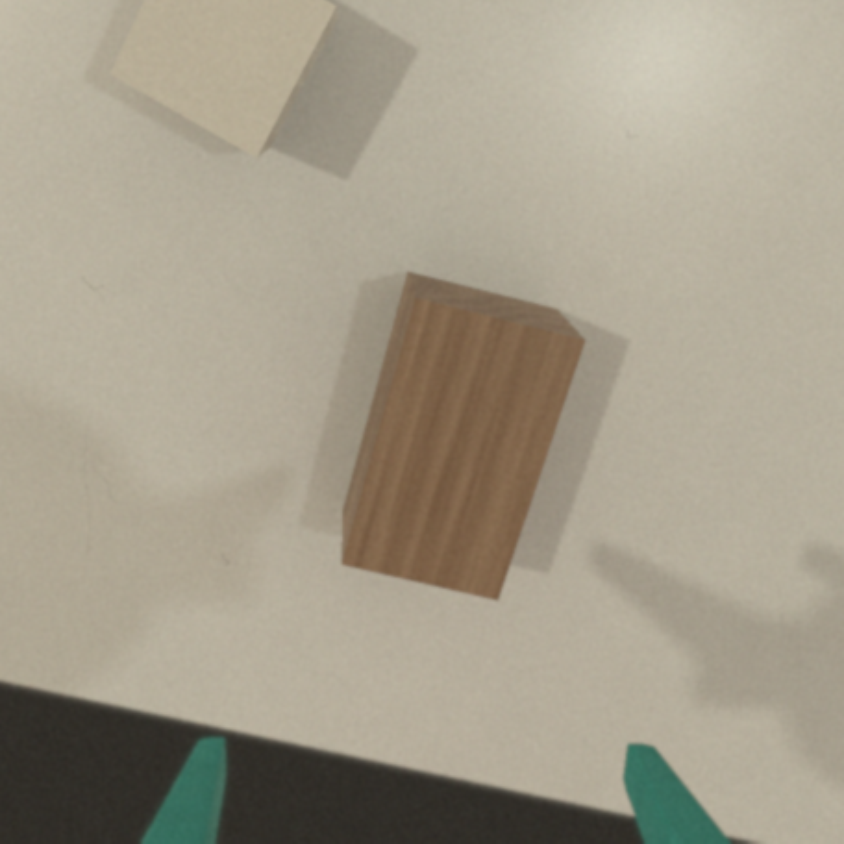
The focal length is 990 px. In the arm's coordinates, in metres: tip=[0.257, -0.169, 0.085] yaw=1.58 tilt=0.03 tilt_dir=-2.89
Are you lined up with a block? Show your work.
Block: at (458, 435)
Where the gripper would land: (392, 452)
Offset right in the image ≈ 0.013 m
Offset up in the image ≈ 0.004 m
Image right, in the arm's axes = (cos(yaw), sin(yaw)) = (cos(1.58), sin(1.58)) = (-0.009, 1.000)
Image up, in the arm's axes = (-sin(yaw), cos(yaw)) = (-1.000, -0.009)
Move = offset right · image right + offset up · image up = 0.013 · (-0.009, 1.000) + 0.004 · (-1.000, -0.009) = (-0.004, 0.013) m
Goal = tip + move = (0.257, -0.169) + (-0.004, 0.013) = (0.253, -0.156) m
Distance to move = √((-0.004)² + 0.013²) = 0.014 m
Lined up (within 0.02 m)? 0.014 < 0.02, so yes
